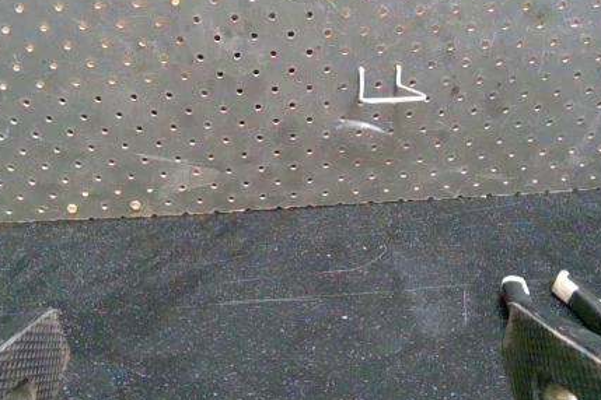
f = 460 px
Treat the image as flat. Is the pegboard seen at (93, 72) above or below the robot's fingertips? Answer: Above.
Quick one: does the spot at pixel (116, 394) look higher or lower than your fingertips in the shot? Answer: Lower.
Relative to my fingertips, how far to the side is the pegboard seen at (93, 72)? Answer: Left: 14.4 cm.
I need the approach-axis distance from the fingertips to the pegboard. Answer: Roughly 24.1 cm.
